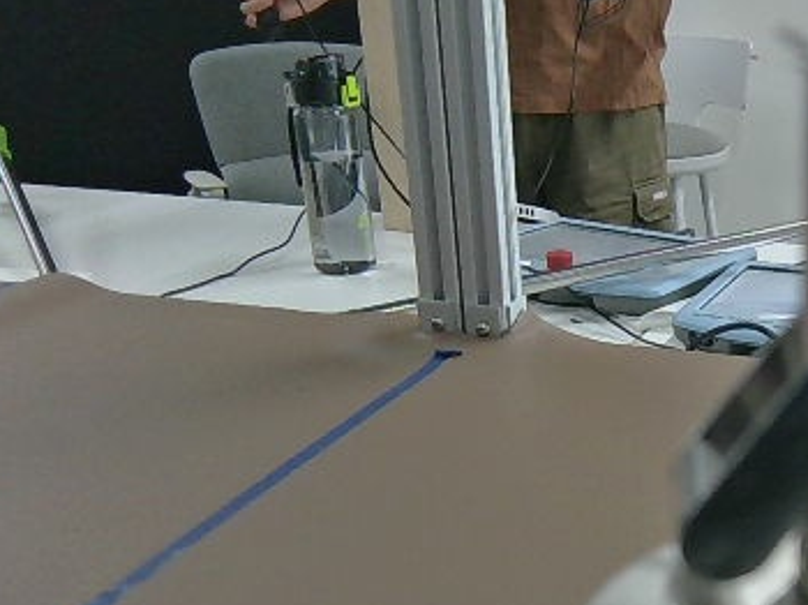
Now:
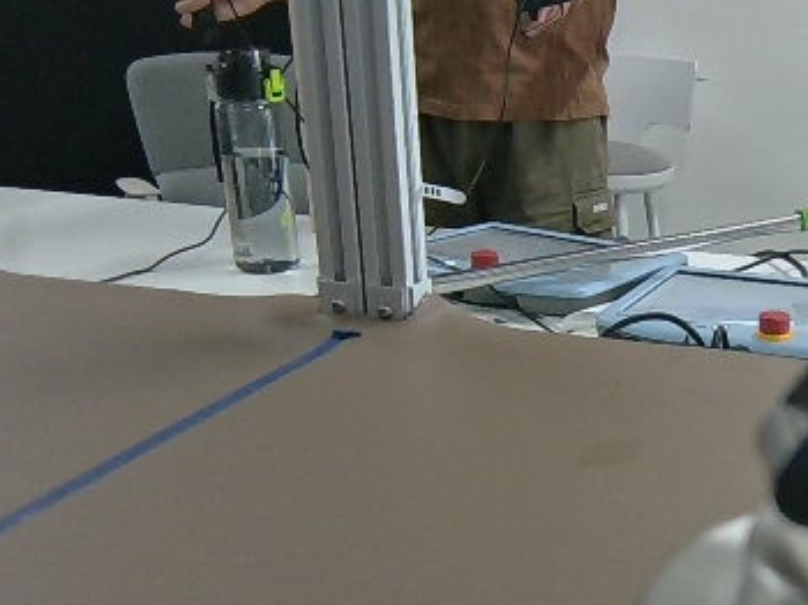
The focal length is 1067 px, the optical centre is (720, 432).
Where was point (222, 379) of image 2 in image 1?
[337, 404]
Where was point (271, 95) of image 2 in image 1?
[347, 100]
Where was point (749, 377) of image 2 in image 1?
out of view
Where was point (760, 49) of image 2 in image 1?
out of view
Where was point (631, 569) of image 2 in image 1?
hidden
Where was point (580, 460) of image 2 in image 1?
hidden
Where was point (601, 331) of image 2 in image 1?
[677, 331]
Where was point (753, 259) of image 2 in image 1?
out of view
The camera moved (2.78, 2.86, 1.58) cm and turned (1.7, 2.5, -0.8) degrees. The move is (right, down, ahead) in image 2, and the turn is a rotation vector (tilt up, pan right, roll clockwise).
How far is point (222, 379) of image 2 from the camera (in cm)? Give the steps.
Match in image 1: (337, 404)
Lens distortion: small
Corrected for the turn = (337, 404) rotated by (-1.7, -2.5, 0.8) degrees = (284, 430)
Shift in x = 284 - 222 = 62 px
Pixels from centre = 284 - 720 = -436 px
Depth = (focal length × move right - pixels from centre × move ahead) / shift = (1067 × 2.78 - (-436) × 1.58) / 62 = (2966.26 - (-688.88)) / 62 = 3655.14 / 62 = 59.0 cm
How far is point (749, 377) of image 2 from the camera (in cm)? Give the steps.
Match in image 1: out of view, so can't triangulate
Depth by eye ≈ 63.3 cm
